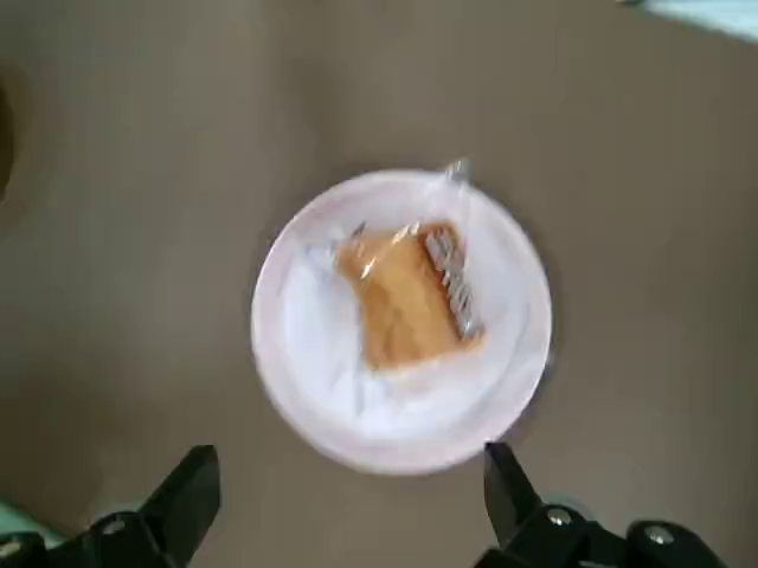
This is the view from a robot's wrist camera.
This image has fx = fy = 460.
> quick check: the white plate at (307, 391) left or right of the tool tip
Left
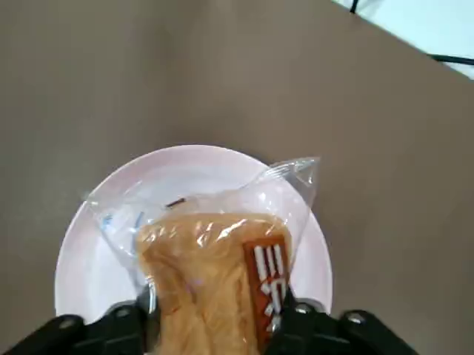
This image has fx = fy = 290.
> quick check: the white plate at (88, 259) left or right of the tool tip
Left
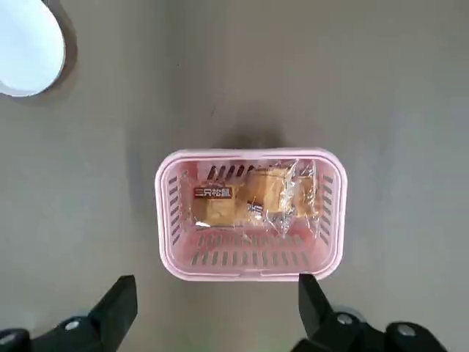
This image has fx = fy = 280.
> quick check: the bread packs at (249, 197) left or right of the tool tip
Right
